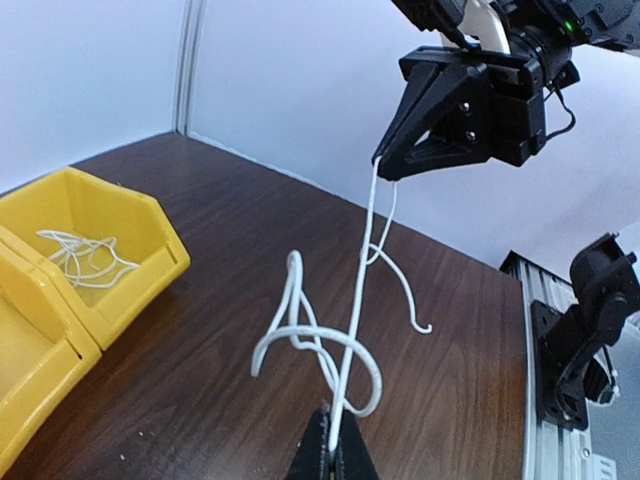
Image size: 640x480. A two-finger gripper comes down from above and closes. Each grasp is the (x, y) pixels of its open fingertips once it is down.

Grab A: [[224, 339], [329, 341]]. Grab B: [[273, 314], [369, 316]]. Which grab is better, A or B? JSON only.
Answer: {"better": "B", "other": "blocked"}

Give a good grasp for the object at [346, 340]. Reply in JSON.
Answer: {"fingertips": [[272, 323], [367, 324]]}

